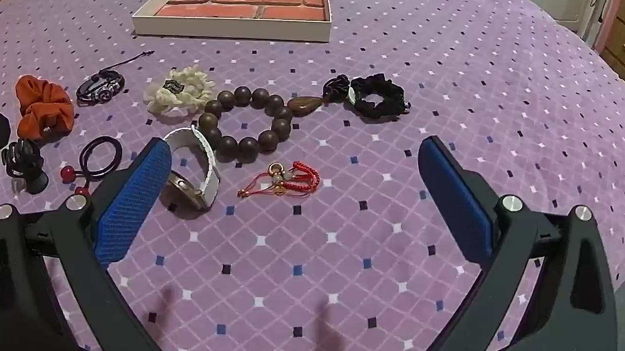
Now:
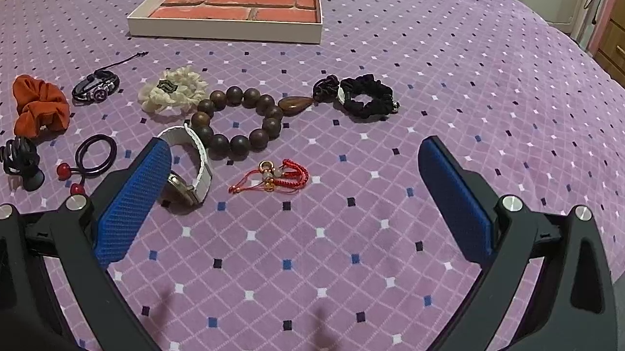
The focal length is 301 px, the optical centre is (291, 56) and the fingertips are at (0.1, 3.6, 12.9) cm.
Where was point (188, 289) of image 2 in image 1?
[196, 295]
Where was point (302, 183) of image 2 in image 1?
[313, 186]
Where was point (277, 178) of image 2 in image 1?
[287, 181]
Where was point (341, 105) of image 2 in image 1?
[352, 105]
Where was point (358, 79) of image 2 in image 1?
[369, 78]
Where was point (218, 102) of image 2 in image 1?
[226, 102]
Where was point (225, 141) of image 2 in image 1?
[233, 143]
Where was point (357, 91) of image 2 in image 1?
[368, 91]
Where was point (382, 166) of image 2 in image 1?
[394, 168]
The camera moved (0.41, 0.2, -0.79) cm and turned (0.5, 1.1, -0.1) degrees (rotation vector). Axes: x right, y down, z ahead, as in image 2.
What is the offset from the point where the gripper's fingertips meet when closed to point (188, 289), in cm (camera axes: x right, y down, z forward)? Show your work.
In image 1: (196, 295)
Lens distortion: too large to triangulate
Estimated depth ≈ 16.2 cm
Right of the camera ≈ -7.7 cm
Down from the camera ≈ 17.3 cm
Offset = (right, down, depth) − fingertips = (-7.7, 17.3, 16.2) − (0.1, 3.6, 12.9) = (-7.8, 13.7, 3.3) cm
Between the fingers? no
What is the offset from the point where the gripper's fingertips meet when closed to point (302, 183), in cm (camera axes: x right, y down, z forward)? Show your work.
In image 1: (313, 186)
Lens distortion: small
Without the rotation = (313, 186) rotated by (-0.5, -1.1, 0.1) degrees = (307, 189)
Disparity in y = 189 − 183 = 6 px, too small to triangulate
Estimated depth ≈ 23.9 cm
Right of the camera ≈ 0.9 cm
Down from the camera ≈ 10.8 cm
Offset = (right, down, depth) − fingertips = (0.9, 10.8, 23.9) − (0.1, 3.6, 12.9) = (0.8, 7.2, 11.0) cm
Between the fingers? no
